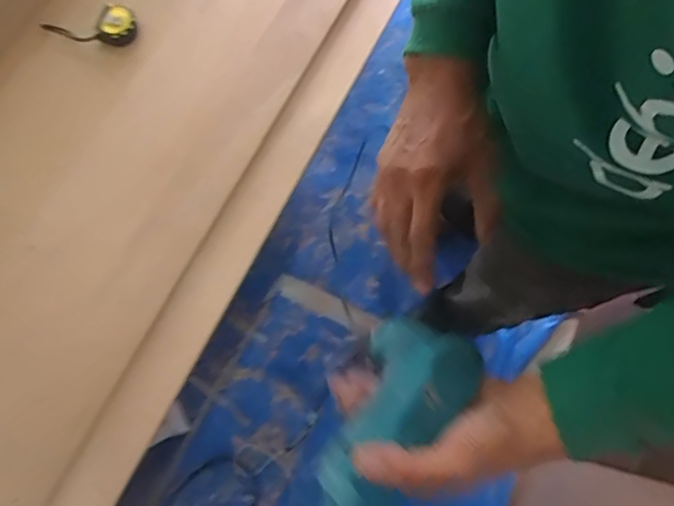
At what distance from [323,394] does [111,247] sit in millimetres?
768

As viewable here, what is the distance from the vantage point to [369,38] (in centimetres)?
90.7

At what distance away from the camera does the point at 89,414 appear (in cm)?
74.5

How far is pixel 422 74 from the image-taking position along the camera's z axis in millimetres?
433

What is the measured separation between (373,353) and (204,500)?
992mm

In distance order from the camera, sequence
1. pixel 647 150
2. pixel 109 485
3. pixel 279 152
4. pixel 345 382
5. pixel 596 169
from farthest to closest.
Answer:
pixel 279 152, pixel 109 485, pixel 345 382, pixel 596 169, pixel 647 150

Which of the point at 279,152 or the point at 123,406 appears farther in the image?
the point at 279,152

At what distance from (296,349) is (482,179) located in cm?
107.0

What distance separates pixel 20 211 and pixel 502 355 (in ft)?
3.74

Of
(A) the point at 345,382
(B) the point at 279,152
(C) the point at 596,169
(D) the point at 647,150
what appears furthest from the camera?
(B) the point at 279,152

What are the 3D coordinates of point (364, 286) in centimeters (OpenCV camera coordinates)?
(7.5, 8.8, 145.4)

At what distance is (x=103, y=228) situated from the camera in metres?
0.77

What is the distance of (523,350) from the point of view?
137.9cm

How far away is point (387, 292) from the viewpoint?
4.734ft

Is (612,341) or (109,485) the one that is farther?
(109,485)

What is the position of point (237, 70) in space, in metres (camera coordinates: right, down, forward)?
(-0.174, -0.320, 0.890)

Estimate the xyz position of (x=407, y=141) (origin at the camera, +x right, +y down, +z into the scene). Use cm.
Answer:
(5.8, -9.3, 42.9)

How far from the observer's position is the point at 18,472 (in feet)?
2.42

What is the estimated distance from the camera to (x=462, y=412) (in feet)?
1.30

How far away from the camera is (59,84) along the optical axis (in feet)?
2.96

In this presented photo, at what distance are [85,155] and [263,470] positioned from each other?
87.2 cm

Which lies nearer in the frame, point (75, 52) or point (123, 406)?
point (123, 406)

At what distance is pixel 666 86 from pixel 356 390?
1.039ft
